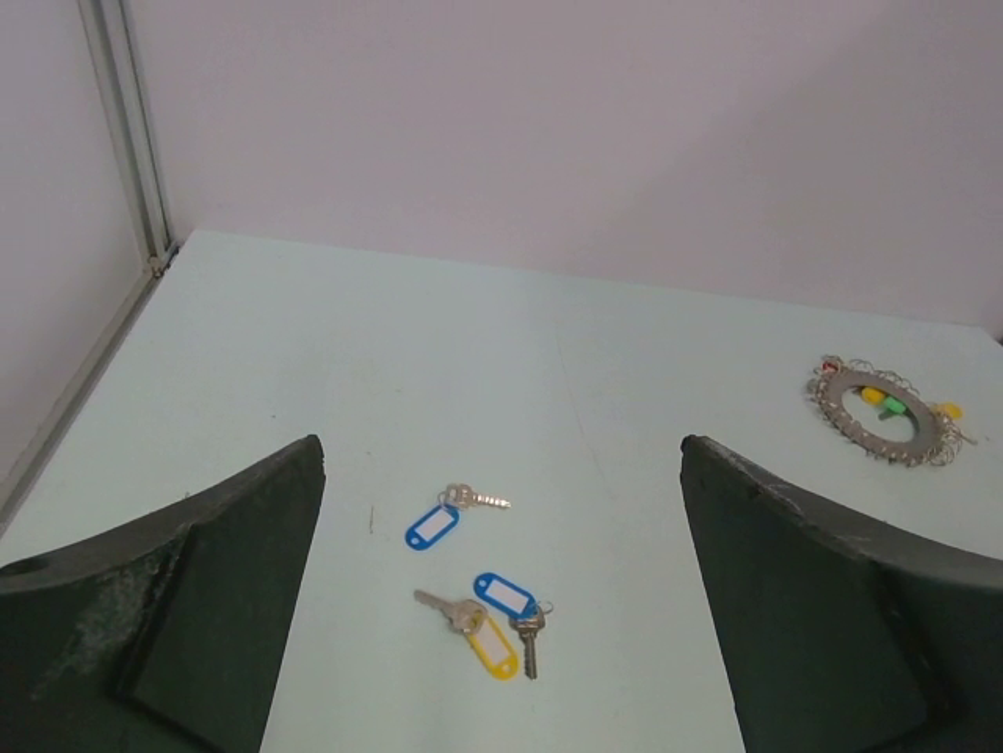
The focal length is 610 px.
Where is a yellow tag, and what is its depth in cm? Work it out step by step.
Pixel: (489, 642)
Opposite edges: (479, 629), (512, 676)
Apparent size = √((512 - 479)² + (676 - 629)²) = 57 px
Actual size ≈ 3.8 cm
Distance from the camera = focal length × actual size / apparent size = 610 × 3.8 / 57 = 40.7 cm
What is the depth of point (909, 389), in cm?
73.1
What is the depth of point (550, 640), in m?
0.431
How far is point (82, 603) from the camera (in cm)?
6.5
